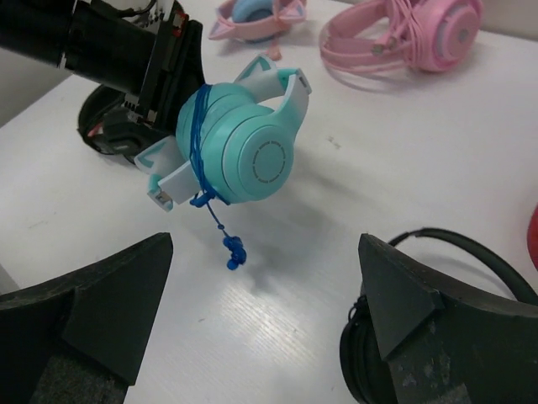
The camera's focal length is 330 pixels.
The range from the camera to the black headset near 366,374 is 0.24 m.
In this image, the black headset near 366,374 sits on the gripper's right.
